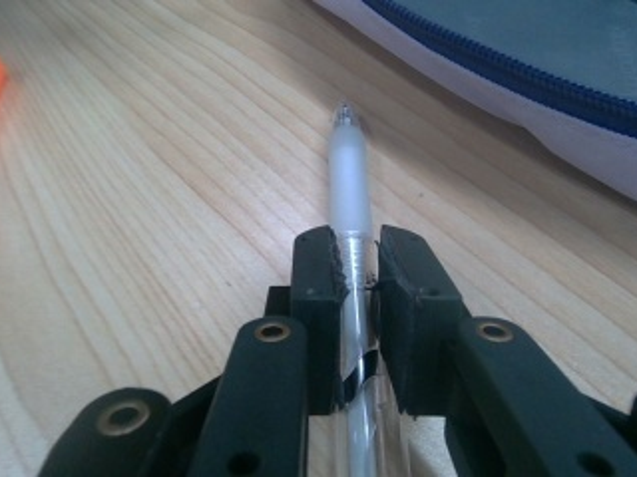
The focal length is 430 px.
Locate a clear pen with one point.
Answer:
(349, 179)

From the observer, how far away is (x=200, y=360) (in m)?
0.106

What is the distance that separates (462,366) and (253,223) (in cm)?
7.8

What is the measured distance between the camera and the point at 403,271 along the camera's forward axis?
0.080m

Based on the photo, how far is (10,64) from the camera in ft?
0.570

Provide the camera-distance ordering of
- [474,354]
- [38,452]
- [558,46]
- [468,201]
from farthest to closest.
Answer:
[558,46] > [468,201] > [38,452] > [474,354]

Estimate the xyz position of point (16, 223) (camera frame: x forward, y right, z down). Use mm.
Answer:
(131, -92, -5)

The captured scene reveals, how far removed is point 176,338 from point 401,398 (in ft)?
0.200

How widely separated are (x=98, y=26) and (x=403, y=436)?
0.656 ft

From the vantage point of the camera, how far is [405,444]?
0.081 metres

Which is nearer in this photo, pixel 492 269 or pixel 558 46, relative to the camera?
pixel 492 269

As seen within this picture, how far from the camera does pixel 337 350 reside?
77 mm

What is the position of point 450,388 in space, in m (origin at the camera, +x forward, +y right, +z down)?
(0.073, 0.023, 0.026)

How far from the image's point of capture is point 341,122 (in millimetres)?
138

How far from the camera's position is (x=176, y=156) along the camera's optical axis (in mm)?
143

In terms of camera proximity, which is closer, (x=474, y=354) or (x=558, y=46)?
(x=474, y=354)

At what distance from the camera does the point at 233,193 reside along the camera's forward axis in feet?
0.439

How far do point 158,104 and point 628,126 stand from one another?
0.472 ft
